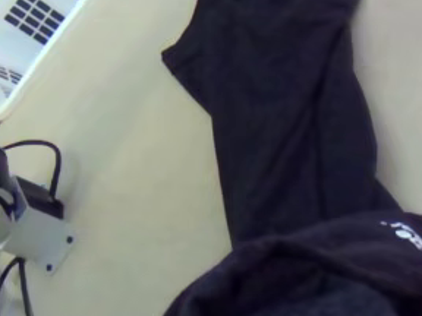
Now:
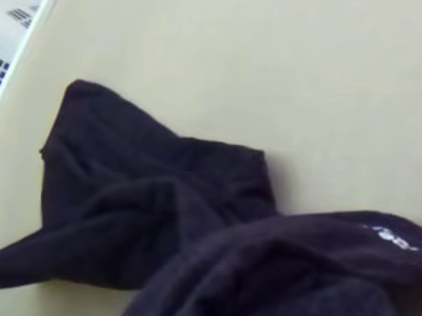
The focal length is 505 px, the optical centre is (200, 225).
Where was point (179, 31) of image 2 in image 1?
out of view
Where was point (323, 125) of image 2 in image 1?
out of view
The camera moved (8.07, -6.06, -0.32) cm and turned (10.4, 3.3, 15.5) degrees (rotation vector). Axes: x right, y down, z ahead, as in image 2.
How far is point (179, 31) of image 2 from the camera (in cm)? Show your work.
In image 1: out of view, so can't triangulate
Estimated depth ≈ 46.0 cm
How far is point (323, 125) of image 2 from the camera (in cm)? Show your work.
In image 1: out of view, so can't triangulate
Estimated depth ≈ 32.9 cm
